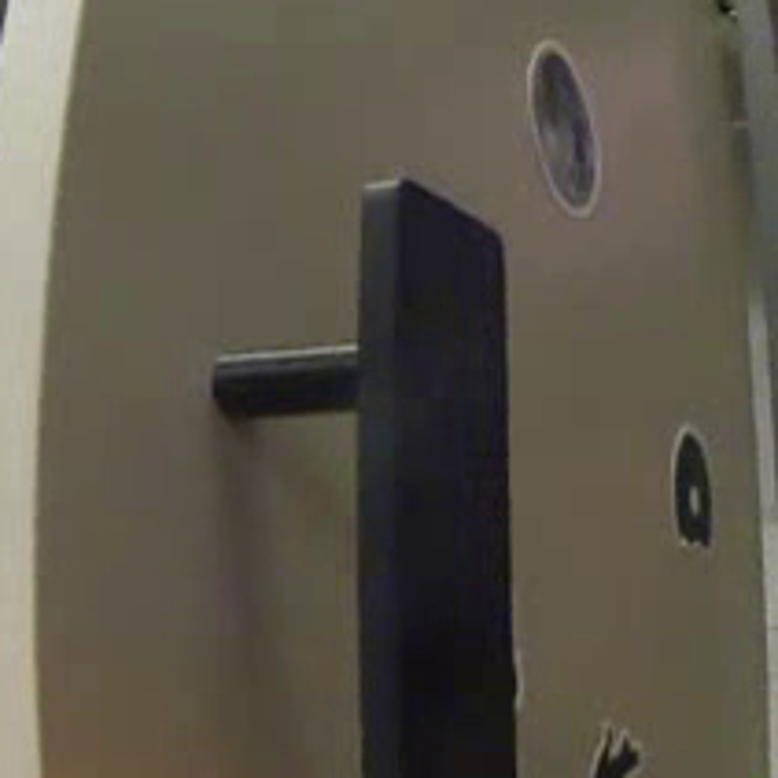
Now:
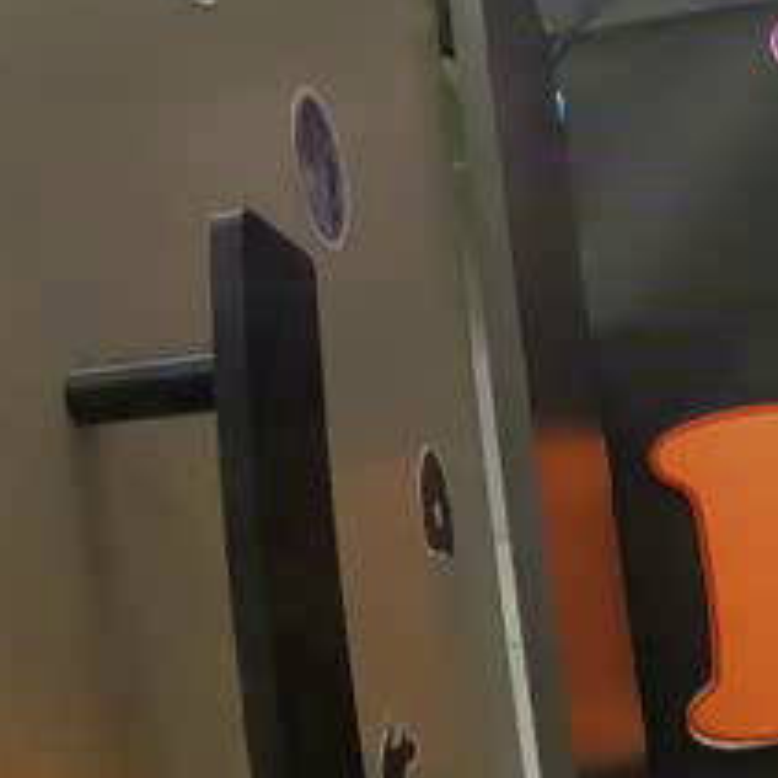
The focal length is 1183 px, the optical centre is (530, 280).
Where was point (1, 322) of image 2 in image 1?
moved
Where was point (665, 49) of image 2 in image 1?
out of view
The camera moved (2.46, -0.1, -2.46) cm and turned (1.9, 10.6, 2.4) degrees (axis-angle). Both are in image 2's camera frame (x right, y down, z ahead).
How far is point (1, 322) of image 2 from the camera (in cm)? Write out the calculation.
Same point in image 1: it moved, so can't triangulate
Depth by eye ≈ 14.4 cm
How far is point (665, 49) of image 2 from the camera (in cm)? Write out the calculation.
Same point in image 1: out of view, so can't triangulate
Depth by eye ≈ 106.9 cm
